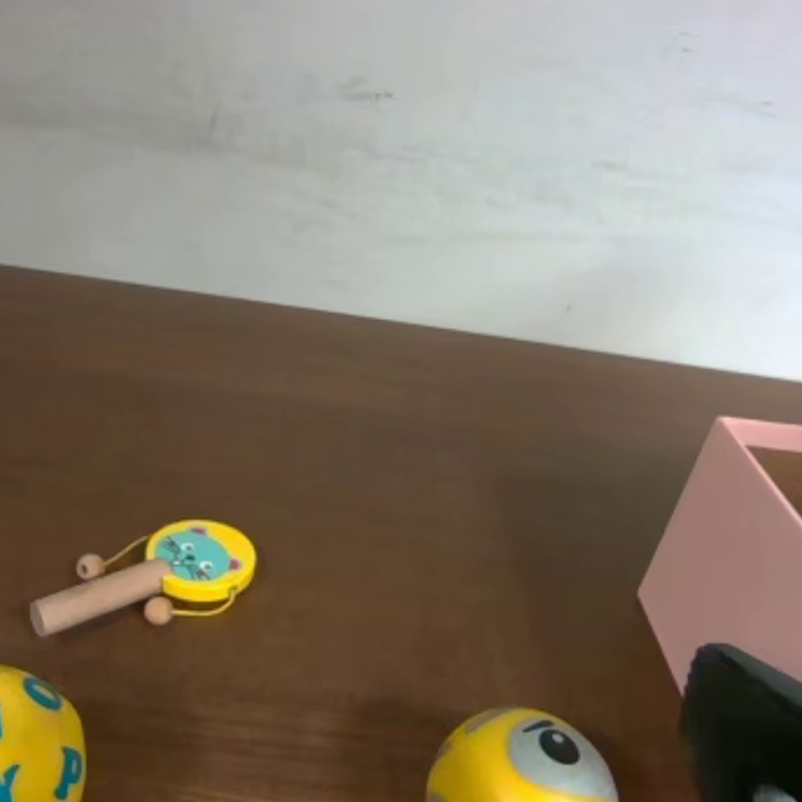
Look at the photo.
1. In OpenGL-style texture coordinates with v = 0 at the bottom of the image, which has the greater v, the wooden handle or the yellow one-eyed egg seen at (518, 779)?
the wooden handle
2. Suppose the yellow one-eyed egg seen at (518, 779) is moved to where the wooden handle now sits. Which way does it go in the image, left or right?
left
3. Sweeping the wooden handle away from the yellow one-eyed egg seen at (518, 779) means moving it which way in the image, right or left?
left
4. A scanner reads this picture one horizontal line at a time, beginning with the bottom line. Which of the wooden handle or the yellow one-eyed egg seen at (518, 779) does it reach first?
the yellow one-eyed egg
